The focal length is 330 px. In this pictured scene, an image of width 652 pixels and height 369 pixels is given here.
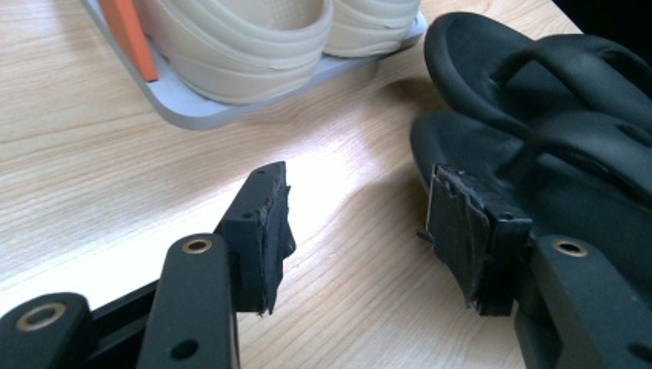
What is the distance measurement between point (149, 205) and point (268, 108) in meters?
0.090

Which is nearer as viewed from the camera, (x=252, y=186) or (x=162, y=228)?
(x=252, y=186)

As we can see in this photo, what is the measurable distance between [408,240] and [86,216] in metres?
0.166

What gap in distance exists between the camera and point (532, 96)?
231 millimetres

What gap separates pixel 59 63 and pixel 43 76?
0.011m

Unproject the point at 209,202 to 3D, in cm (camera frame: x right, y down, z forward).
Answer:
(-5.8, 0.9, 16.9)

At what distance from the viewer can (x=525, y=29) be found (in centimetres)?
39.3

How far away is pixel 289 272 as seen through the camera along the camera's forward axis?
0.167m

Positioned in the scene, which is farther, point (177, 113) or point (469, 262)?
point (177, 113)

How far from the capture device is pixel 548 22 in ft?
1.407

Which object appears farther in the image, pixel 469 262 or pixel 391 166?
pixel 391 166

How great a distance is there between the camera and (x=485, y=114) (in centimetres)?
20.4

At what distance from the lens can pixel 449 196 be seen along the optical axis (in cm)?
9.8

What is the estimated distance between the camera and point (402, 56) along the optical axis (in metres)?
0.282

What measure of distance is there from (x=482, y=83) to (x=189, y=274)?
0.742ft

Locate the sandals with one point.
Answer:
[538, 116]

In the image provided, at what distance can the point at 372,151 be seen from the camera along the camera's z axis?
0.222 metres

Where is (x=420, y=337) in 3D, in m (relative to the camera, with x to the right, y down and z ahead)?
(0.051, 0.082, 0.176)
